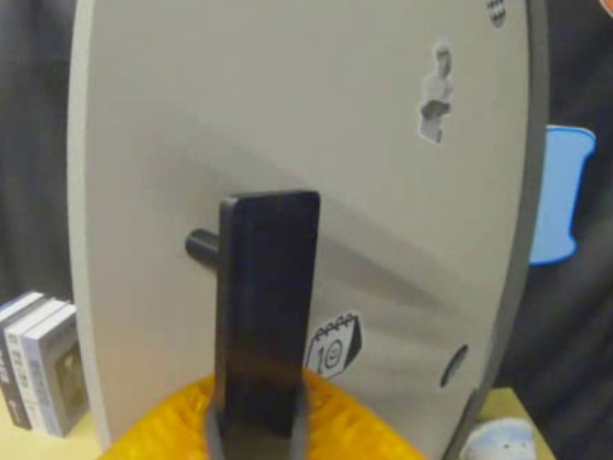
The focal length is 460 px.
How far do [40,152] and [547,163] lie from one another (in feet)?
3.03

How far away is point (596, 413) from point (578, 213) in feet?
2.15

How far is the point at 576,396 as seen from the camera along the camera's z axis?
3.185ft

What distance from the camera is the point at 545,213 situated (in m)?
0.86

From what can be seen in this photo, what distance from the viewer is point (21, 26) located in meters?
0.60

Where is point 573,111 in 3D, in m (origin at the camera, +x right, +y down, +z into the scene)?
(0.535, -0.254, 0.784)

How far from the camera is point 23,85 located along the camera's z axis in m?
0.63

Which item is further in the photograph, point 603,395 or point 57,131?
point 603,395

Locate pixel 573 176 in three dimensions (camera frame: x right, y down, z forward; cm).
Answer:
(54.2, -11.1, 82.3)

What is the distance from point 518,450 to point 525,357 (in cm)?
39.8

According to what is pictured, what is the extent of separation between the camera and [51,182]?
26.67 inches

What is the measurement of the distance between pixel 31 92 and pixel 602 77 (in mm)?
1065

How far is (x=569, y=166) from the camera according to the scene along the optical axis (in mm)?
818

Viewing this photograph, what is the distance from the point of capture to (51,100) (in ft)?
2.10

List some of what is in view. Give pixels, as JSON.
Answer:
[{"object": "white cabinet door", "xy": [298, 92]}]

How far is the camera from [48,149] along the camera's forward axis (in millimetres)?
662
